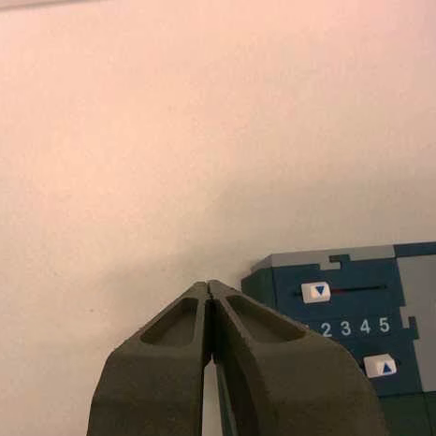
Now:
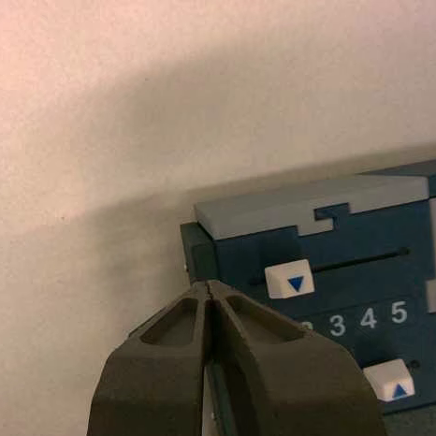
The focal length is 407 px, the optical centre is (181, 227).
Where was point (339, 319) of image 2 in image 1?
[346, 324]
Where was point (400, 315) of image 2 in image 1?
[385, 327]
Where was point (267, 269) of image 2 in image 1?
[302, 284]
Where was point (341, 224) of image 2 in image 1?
[345, 266]
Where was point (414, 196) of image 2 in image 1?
[387, 255]
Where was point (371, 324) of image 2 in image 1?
[367, 330]
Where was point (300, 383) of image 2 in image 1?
on the gripper
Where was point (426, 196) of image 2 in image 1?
[394, 256]
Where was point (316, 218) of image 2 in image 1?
[330, 261]
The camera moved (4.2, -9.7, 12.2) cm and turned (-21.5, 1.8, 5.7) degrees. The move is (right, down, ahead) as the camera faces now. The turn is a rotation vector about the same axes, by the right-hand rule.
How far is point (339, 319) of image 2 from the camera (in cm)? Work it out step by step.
Match in image 1: (346, 324)
Lens distortion: small
Corrected for the turn = (346, 324) rotated by (21.5, -1.8, -5.7) degrees = (331, 153)
Shift in y = 153 − 319 = -166 px
Pixels from centre = 153 − 227 = -74 px
Depth = (focal length × move down − pixels from centre × move ahead) ÷ shift = (407 × (-9.7) − (-74) × 12.2) ÷ (-166) = (-3947.9 − (-902.8)) ÷ (-166) = -3045.1 ÷ (-166) = 18.3 cm
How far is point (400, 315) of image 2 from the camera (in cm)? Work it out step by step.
Match in image 1: (385, 327)
Lens distortion: small
Corrected for the turn = (385, 327) rotated by (21.5, -1.8, -5.7) degrees = (368, 152)
Shift in y = 152 − 315 = -163 px
Pixels from centre = 152 − 227 = -75 px
Depth = (focal length × move down − pixels from centre × move ahead) ÷ shift = (407 × (-9.7) − (-75) × 12.2) ÷ (-163) = (-3947.9 − (-915)) ÷ (-163) = -3032.9 ÷ (-163) = 18.6 cm
